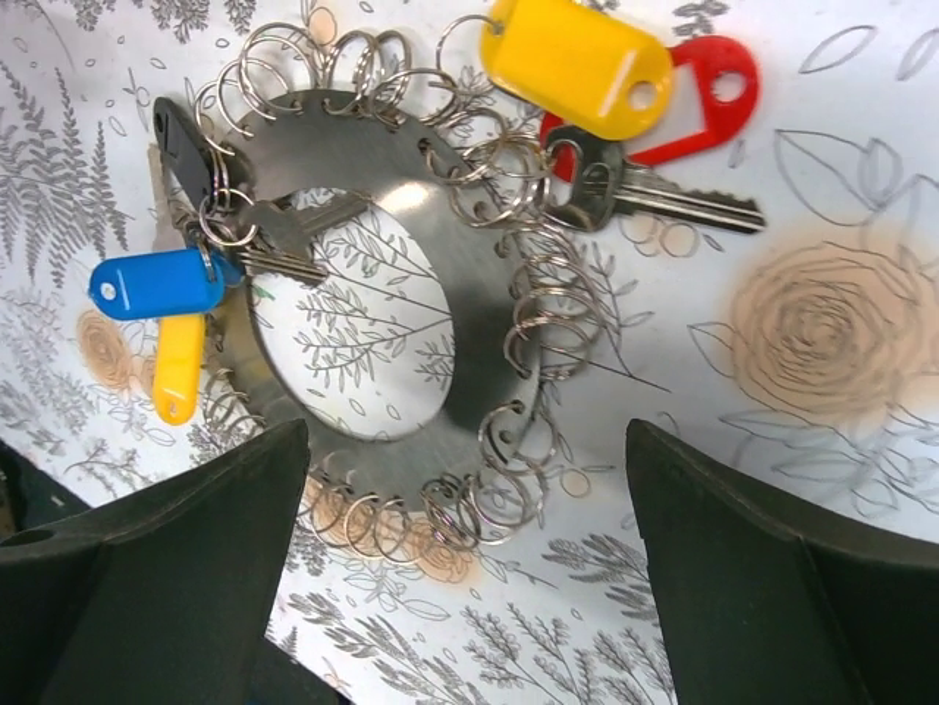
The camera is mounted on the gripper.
Query: If a laser dot intended for the red tag located at (712, 55) fell on the yellow tag located at (565, 58), would the dot be off to the left or right of where it should be?
Options: left | right
Result: left
Query: If every pixel's x is replaced by the image width minus x, which side of the red tag located at (712, 55) does the yellow tag located at (565, 58) land on, left or right?
Options: left | right
Result: right
Query: If something moved straight from the lens to each object at the same pace, which trip, to the blue tag located at (154, 285) or the yellow tag located at (565, 58), would be quicker?
Options: the blue tag | the yellow tag
Result: the yellow tag
Query: Assuming grippers parked at each side edge of the image and the closer one picks things up, will the left gripper pick up the blue tag located at (154, 285)?
Options: no | yes
Result: yes
